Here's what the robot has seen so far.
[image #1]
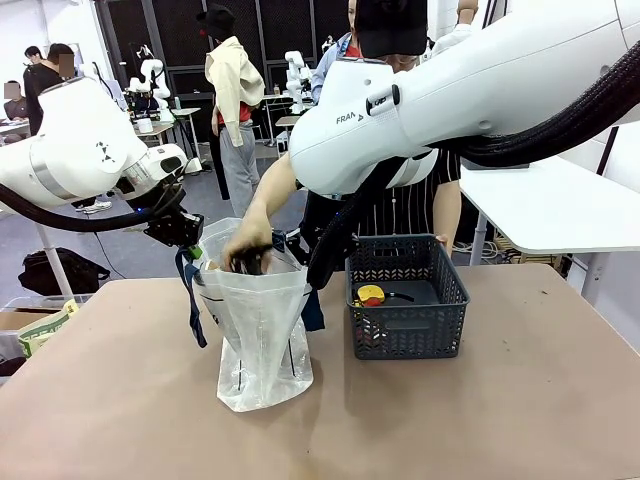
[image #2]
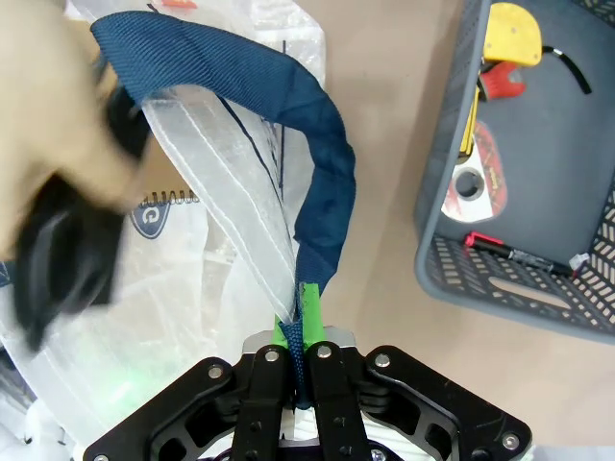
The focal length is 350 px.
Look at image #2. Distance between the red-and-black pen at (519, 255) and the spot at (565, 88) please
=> approximately 18.6 centimeters
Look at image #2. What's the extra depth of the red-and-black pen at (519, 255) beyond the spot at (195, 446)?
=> approximately 22.3 centimeters
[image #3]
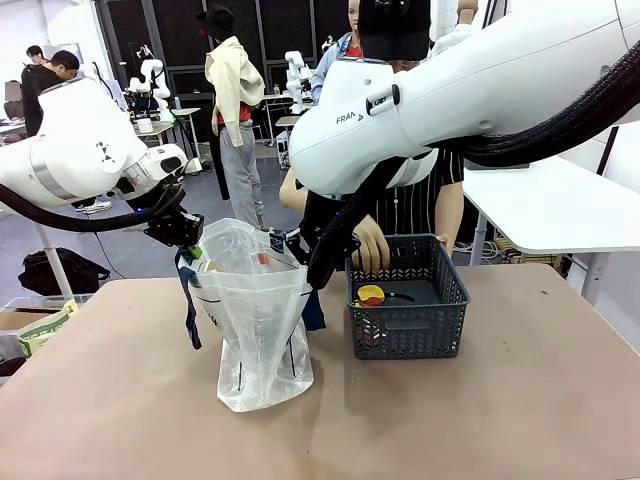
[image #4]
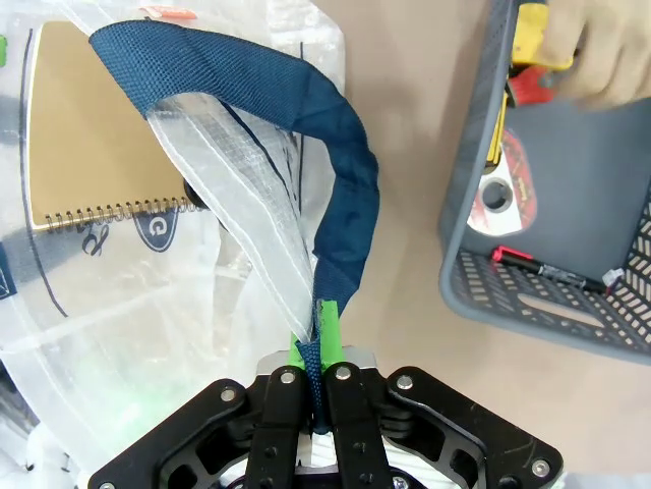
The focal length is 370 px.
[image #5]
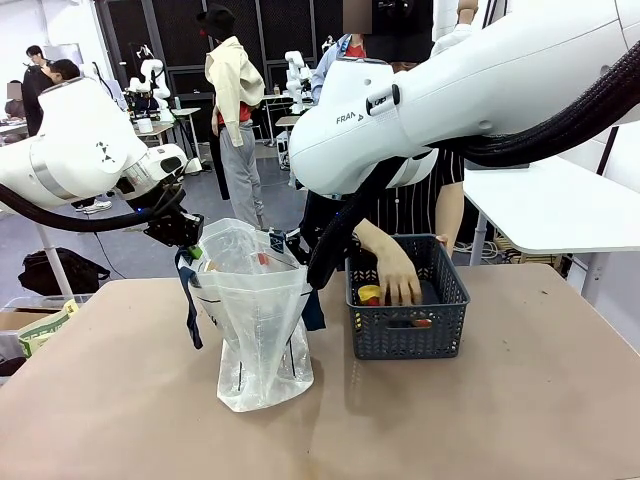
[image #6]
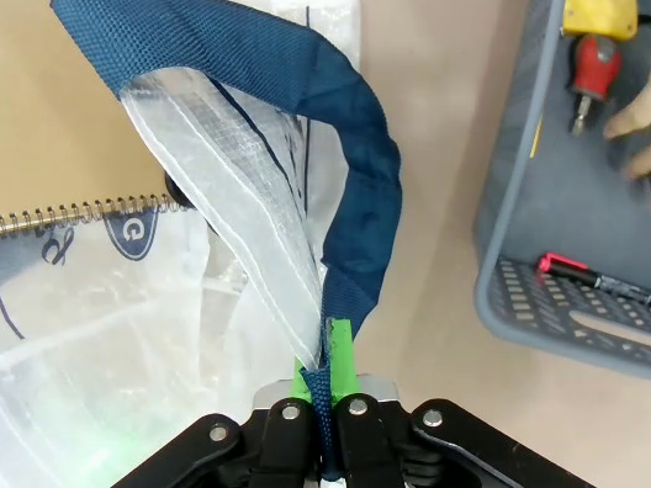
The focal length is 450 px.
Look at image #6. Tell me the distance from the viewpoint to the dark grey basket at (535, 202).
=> approximately 30.8 centimeters
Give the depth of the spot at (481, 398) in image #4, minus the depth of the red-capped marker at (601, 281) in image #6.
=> 5.4 centimeters
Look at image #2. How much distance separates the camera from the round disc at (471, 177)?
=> approximately 30.6 centimeters
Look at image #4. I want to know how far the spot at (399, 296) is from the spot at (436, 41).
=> approximately 24.4 centimeters
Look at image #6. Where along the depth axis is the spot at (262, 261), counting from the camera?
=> approximately 11.9 centimeters
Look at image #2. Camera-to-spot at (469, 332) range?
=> approximately 34.2 centimeters
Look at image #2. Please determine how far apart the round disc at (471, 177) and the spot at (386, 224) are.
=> approximately 9.6 centimeters
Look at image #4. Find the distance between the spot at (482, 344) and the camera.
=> approximately 34.2 centimeters
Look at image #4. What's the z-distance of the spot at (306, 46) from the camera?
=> approximately 28.7 centimeters
